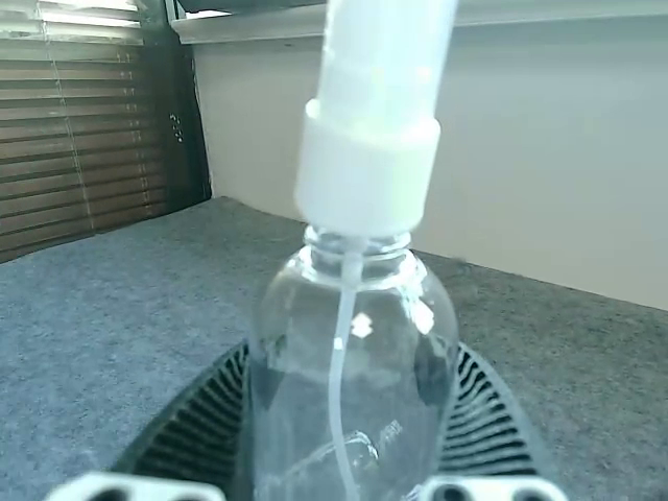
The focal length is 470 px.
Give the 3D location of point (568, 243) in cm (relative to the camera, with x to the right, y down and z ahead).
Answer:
(21.5, -0.7, 45.8)

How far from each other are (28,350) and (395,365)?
42.7 cm

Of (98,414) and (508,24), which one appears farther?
(508,24)

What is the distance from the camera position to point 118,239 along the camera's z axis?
2.122 ft

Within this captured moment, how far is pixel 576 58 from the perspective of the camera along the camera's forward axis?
0.412 meters

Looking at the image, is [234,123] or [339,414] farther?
[234,123]

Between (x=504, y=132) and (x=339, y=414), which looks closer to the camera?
(x=339, y=414)

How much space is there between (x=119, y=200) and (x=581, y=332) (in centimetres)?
66.7

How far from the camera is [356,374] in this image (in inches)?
3.70

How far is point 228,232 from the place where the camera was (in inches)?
25.59

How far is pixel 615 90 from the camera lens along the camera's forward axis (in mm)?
400

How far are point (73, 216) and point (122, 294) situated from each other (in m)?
0.286

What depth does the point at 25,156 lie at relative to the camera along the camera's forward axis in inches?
25.33

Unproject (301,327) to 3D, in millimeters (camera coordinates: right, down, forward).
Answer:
(-9, 16, 96)

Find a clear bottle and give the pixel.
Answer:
[350,346]

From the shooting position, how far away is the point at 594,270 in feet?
1.474

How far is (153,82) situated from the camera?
73.2cm

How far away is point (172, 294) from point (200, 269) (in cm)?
5.9
